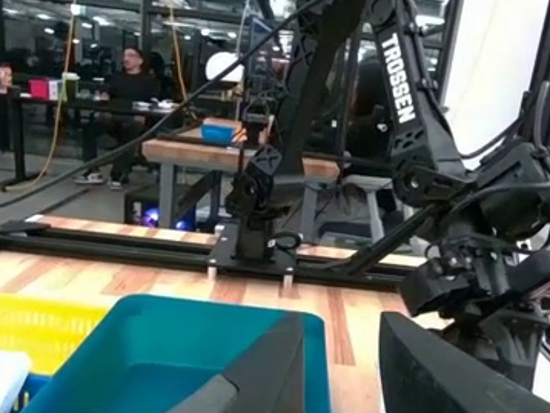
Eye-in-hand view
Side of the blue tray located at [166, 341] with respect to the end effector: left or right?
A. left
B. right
A.
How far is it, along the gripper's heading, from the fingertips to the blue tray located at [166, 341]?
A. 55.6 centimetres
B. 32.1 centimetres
B.
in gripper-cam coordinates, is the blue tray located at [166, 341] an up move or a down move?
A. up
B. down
B.
